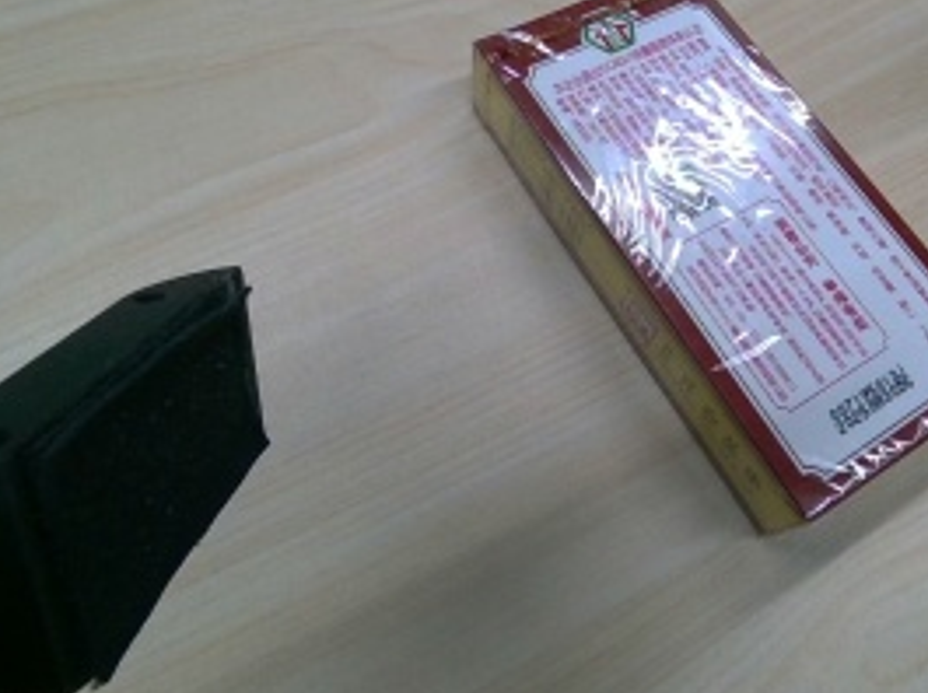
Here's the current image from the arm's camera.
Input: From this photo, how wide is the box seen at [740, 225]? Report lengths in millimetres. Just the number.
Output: 61
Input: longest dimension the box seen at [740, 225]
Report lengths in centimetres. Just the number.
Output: 11.9
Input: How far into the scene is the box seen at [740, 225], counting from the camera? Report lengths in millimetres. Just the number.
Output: 155
